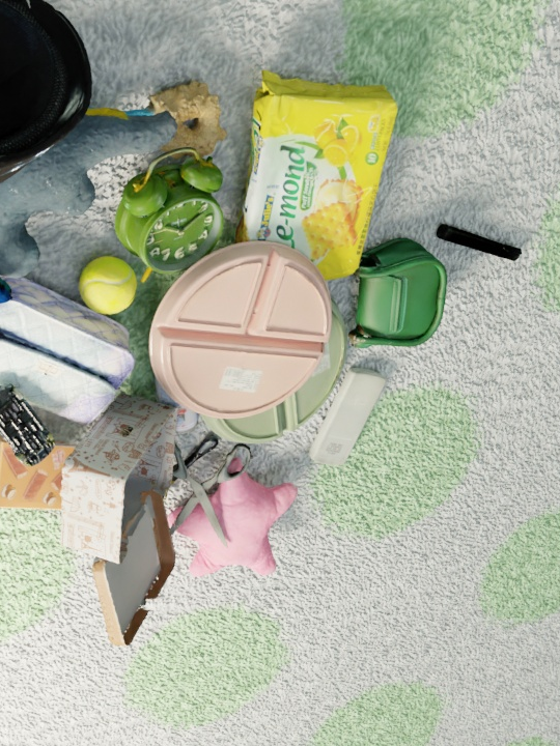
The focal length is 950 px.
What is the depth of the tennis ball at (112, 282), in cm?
107.4
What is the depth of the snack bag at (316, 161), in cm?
108.3
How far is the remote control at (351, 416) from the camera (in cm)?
131.5
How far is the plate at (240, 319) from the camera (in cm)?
110.7
